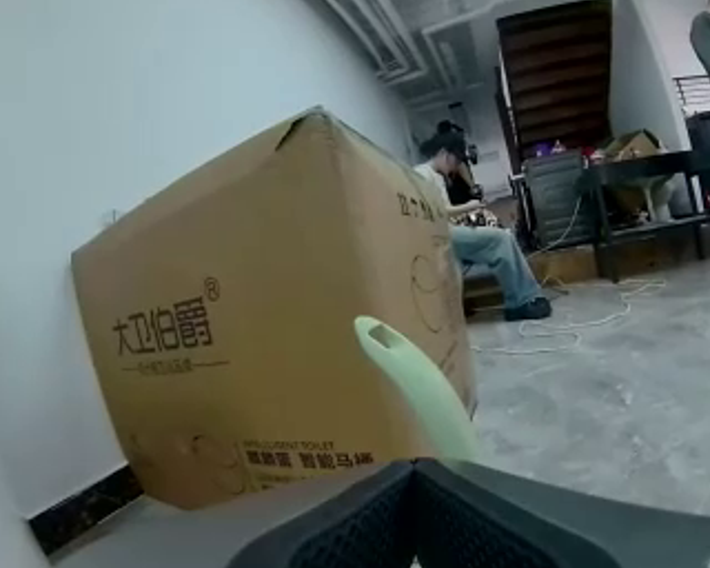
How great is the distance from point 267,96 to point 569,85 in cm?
350.1

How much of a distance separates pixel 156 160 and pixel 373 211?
0.933 meters

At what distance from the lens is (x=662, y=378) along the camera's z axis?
61.9 cm

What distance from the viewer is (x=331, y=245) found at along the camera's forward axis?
1.313ft

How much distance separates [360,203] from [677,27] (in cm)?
389.0

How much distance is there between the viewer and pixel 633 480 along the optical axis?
0.372 m

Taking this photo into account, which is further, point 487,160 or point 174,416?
point 487,160

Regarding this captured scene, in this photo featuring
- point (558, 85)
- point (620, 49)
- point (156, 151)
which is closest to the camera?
point (156, 151)

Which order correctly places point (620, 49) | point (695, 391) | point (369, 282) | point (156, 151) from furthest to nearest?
point (620, 49), point (156, 151), point (695, 391), point (369, 282)

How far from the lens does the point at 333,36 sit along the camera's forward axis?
93.81 inches

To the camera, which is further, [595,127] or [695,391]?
[595,127]

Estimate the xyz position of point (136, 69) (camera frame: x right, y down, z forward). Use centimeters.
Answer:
(-74.3, -69.9, 93.6)

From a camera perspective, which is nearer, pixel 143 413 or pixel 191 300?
pixel 191 300

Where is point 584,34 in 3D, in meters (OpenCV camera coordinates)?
(2.268, -2.673, 2.515)

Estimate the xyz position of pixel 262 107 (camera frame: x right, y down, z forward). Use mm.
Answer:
(-461, -846, 1526)

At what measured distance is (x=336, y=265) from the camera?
40.1 cm

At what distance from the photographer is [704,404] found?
448 millimetres

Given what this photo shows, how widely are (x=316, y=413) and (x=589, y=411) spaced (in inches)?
24.53

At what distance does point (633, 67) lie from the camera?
2275 millimetres

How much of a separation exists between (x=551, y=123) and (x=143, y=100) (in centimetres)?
427.7

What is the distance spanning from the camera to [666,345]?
782 mm

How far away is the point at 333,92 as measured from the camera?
223.9 cm

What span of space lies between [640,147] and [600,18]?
1.754 meters
